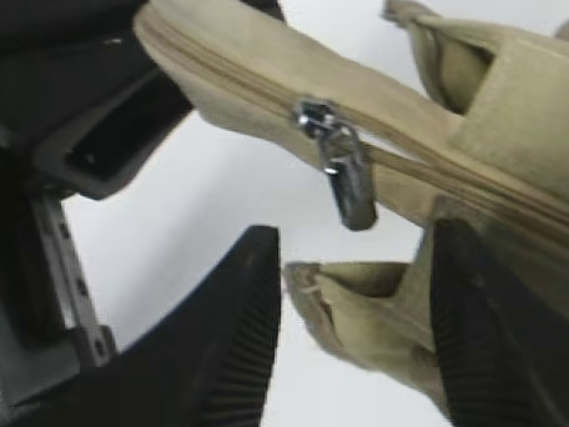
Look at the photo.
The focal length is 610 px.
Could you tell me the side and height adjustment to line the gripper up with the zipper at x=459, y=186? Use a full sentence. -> For the TCP to aim directly at the zipper at x=459, y=186, the required in-plane correction is 0.9 in right and 0.3 in up.
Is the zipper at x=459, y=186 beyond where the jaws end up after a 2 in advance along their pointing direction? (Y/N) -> N
